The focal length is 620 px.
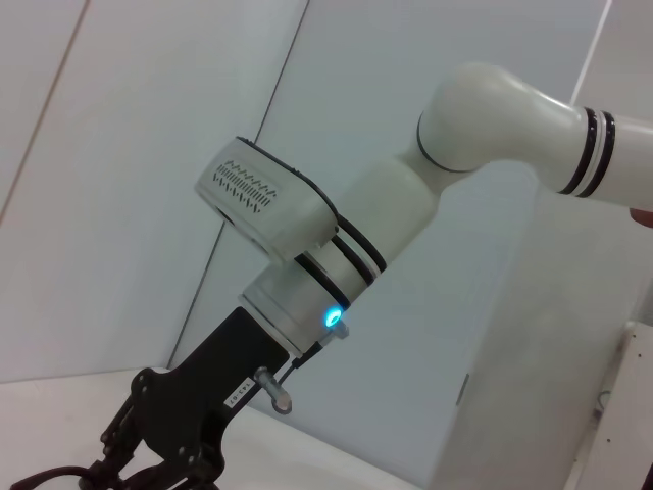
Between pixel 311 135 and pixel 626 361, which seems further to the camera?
pixel 626 361

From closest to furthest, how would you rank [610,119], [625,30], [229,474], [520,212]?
[610,119], [229,474], [520,212], [625,30]

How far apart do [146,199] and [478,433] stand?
1303 millimetres

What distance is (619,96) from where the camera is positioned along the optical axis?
5.354 ft

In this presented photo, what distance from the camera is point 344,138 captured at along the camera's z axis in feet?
2.78

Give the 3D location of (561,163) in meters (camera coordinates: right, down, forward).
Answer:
(0.149, -0.052, 0.387)

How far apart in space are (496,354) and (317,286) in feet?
4.67

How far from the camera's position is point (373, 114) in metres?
0.84

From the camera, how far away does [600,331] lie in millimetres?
1667

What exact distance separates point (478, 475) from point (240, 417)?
1.12 meters

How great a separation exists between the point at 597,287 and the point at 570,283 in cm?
6.7

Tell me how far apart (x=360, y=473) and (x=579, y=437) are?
115.9cm

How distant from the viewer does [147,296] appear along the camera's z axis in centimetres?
77.8

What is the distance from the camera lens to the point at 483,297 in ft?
2.62

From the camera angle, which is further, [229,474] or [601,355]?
[601,355]

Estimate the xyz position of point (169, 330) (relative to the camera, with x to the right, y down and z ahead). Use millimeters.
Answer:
(-208, 115, 865)

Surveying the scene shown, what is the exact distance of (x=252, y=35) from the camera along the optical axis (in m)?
0.77

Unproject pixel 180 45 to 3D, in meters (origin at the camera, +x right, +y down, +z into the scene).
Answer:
(-0.145, -0.210, 0.650)

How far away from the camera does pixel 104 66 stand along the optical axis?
56.5 cm

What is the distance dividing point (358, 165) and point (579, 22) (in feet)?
1.07

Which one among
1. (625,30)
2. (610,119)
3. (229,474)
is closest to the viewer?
(610,119)

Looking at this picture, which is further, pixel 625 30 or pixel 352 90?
pixel 625 30

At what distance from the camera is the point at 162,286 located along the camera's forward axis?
799 mm
